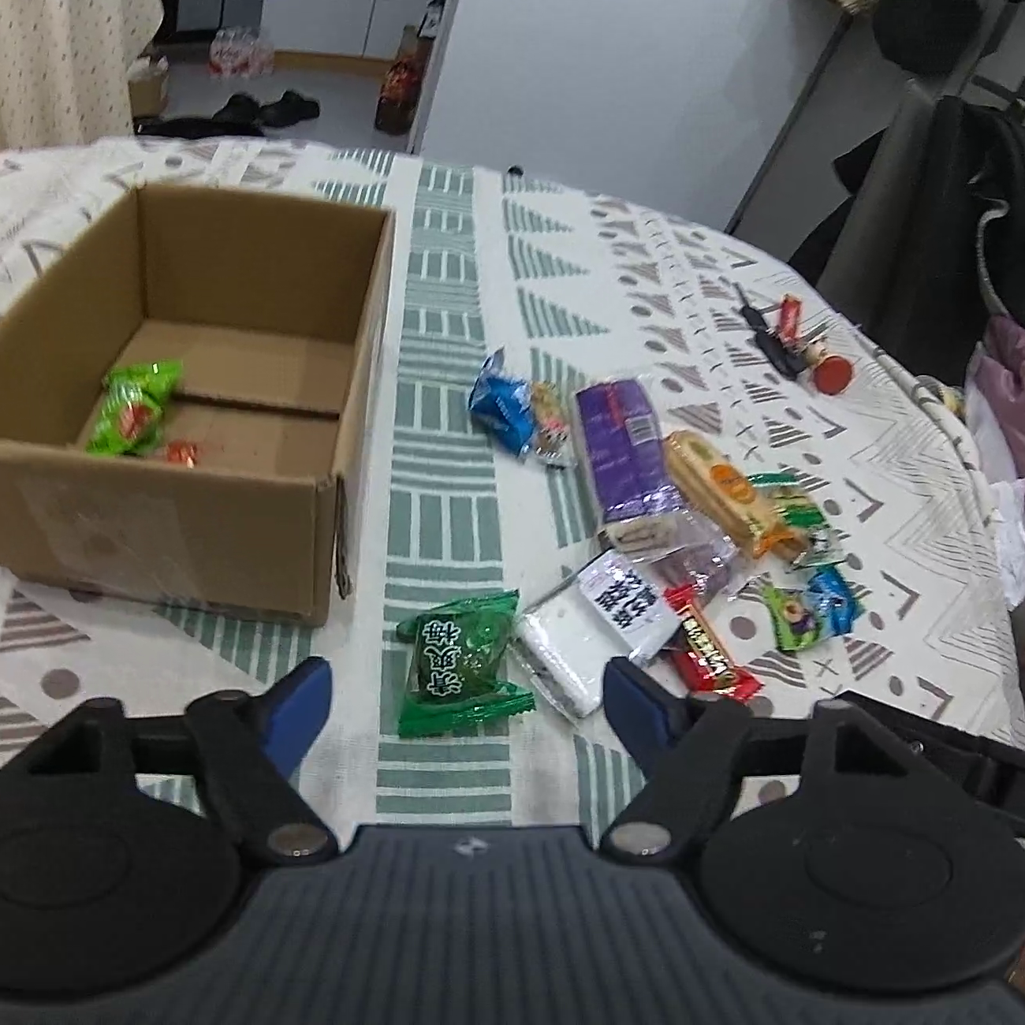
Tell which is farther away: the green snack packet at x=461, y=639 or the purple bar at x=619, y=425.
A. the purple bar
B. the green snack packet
A. the purple bar
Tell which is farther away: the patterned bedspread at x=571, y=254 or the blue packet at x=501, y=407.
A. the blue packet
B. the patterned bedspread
B. the patterned bedspread
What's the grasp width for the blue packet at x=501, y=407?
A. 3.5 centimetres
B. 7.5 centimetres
A. 3.5 centimetres
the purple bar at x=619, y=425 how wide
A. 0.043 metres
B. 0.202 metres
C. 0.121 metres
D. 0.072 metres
A. 0.043 metres
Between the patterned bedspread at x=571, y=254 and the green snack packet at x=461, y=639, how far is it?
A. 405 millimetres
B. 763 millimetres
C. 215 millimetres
A. 405 millimetres
